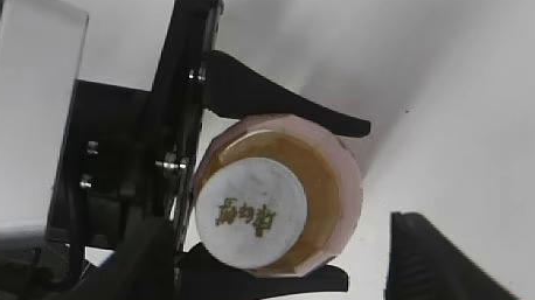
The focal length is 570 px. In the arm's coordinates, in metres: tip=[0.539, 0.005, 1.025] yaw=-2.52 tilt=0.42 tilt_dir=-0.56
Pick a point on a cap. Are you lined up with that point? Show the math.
Cap: pixel (252, 213)
Going straight down, the gripper lands at: (303, 222)
Gap right in the image ≈ -0.013 m
Gap up in the image ≈ 0.004 m
Image right, in the arm's axes = (cos(yaw), sin(yaw)) = (cos(-2.52), sin(-2.52)) = (-0.813, -0.582)
Image up, in the arm's axes = (-sin(yaw), cos(yaw)) = (0.582, -0.813)
Move = gap right × image right + gap up × image up = -0.013 × (-0.813, -0.582) + 0.004 × (0.582, -0.813) = (0.013, 0.004) m
Goal = tip + move = (0.539, 0.005) + (0.013, 0.004) = (0.552, 0.009) m
Distance to move = √(0.013² + 0.004²) = 0.014 m
Lined up (within 0.02 m)? 0.014 < 0.02, so yes
